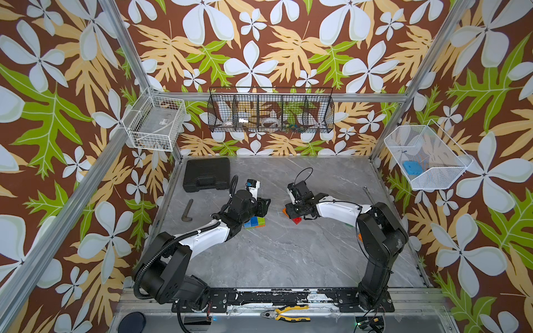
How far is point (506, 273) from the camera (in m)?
0.56
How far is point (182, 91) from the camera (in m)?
0.94
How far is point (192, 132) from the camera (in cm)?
113.2
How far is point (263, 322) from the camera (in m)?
0.72
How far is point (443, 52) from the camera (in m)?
0.78
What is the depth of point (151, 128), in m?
0.84
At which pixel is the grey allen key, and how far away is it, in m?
(184, 217), 0.973 m
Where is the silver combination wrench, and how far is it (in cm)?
(365, 188), 109.1 cm
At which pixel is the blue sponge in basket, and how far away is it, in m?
(412, 168), 0.824 m
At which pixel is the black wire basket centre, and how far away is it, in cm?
(297, 110), 98.6 cm
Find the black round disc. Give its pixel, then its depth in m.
(134, 322), 0.697 m
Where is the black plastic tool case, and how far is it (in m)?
(198, 174), 1.055 m
